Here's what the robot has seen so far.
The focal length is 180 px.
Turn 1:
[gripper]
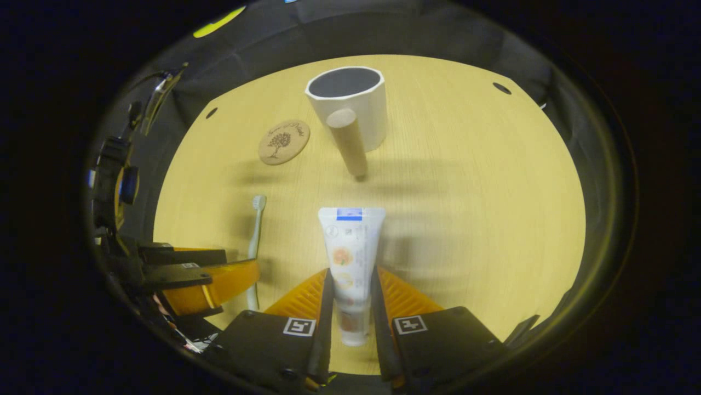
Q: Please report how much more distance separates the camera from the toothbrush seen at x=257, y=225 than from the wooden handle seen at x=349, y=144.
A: around 7.6 centimeters
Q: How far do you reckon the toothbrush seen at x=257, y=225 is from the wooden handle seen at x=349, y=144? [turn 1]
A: around 16.1 centimeters
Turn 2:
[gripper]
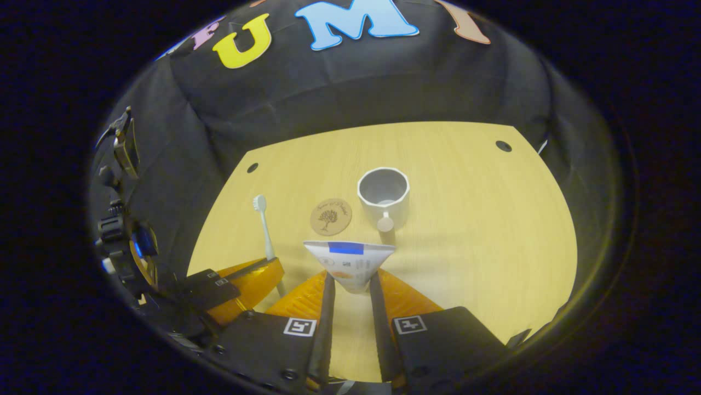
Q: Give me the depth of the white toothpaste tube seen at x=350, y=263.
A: around 11.5 centimeters
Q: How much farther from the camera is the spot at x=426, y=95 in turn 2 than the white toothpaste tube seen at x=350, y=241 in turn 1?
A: 32.0 centimeters
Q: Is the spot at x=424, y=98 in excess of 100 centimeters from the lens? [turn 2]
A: no
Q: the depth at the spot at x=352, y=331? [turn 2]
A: around 21.1 centimeters
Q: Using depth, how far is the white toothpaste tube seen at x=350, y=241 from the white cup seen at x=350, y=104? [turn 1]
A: around 12.2 centimeters
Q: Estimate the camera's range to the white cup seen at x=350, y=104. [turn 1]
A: around 12.5 centimeters
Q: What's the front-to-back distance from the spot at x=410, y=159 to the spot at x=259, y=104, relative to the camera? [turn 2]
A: around 14.6 centimeters
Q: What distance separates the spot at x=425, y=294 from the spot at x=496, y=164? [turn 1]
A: around 19.7 centimeters
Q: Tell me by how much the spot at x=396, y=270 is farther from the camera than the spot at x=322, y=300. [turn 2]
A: around 17.4 centimeters
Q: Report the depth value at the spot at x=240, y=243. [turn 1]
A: around 19.9 centimeters
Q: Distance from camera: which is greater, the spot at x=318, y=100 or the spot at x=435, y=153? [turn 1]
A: the spot at x=435, y=153
